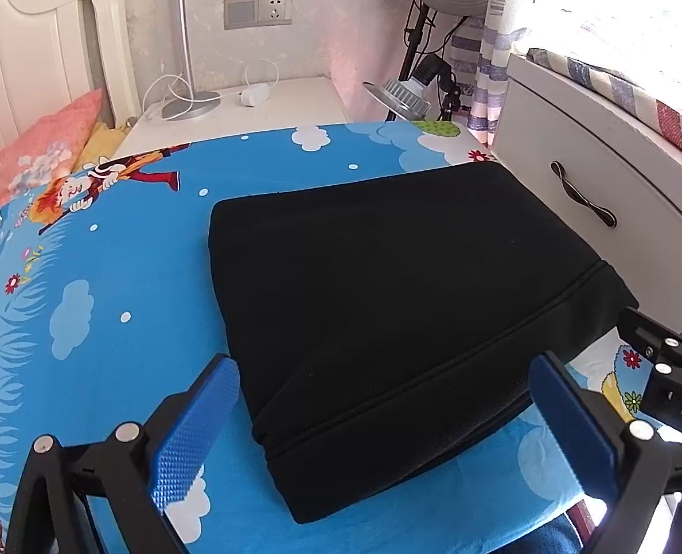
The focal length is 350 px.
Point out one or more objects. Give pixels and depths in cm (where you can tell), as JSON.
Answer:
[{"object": "white nightstand", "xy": [238, 110], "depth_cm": 68.4}, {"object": "headboard", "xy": [13, 53]}, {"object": "pink pillow", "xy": [2, 162]}, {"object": "blue cartoon-print bed sheet", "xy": [88, 293], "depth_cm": 31.6}, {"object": "black pants", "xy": [393, 305], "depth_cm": 24.4}]

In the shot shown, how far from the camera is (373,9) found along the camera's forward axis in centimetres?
70.9

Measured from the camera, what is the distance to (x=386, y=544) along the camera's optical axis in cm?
18.5

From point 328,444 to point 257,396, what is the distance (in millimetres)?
64

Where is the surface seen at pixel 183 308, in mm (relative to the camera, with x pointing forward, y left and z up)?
(308, 149, -31)

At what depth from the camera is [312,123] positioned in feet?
2.066

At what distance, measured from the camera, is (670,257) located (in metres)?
0.242

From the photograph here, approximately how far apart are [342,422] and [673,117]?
44.1cm

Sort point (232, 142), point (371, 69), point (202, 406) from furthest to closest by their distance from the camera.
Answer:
point (371, 69), point (232, 142), point (202, 406)

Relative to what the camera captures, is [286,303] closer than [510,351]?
No

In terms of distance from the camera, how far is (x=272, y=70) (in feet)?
2.628

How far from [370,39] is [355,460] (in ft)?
3.072

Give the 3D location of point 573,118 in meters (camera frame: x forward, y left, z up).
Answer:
(0.333, -0.282, 0.195)

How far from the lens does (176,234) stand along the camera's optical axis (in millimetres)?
374

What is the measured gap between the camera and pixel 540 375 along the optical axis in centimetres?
9.5

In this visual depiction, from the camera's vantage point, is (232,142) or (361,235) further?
(232,142)

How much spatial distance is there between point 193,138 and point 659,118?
0.742 meters

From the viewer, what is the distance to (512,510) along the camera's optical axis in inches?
7.55
